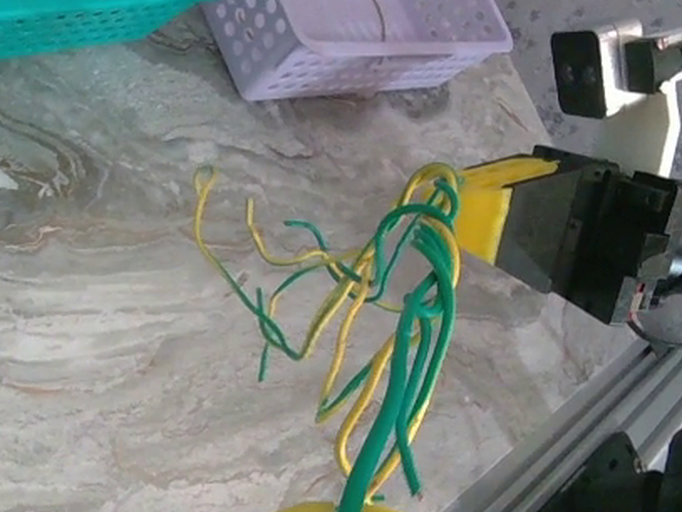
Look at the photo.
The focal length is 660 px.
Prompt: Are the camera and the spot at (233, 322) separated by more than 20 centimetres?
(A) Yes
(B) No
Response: A

